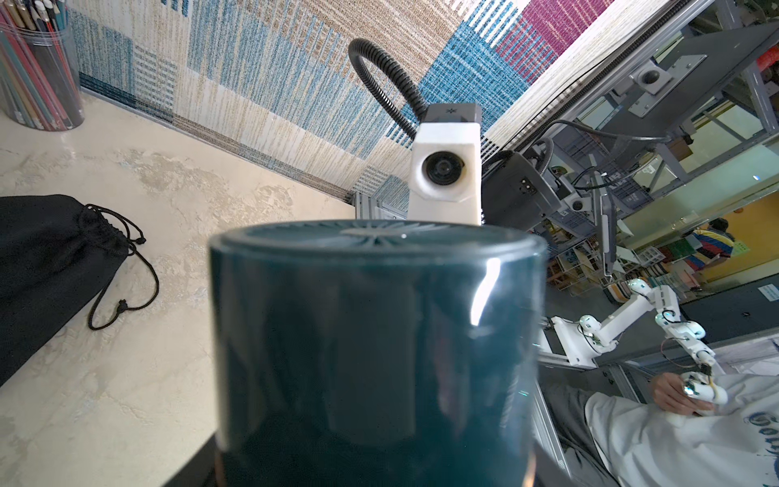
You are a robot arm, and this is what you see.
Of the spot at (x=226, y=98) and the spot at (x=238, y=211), the spot at (x=238, y=211) is lower.
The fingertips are 37.1 centimeters off the tabletop.
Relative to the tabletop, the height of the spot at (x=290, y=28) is 25.6 centimeters.
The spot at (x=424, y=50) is 35.4 centimeters above the tabletop.
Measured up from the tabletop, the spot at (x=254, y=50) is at 19.0 centimeters.
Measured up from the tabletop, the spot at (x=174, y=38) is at 13.5 centimeters.
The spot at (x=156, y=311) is 0.0 centimeters above the tabletop.
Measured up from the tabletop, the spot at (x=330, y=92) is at 19.6 centimeters.
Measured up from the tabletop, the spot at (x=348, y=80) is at 23.6 centimeters.
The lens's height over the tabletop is 46.0 centimeters.
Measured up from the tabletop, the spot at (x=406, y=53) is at 33.3 centimeters.
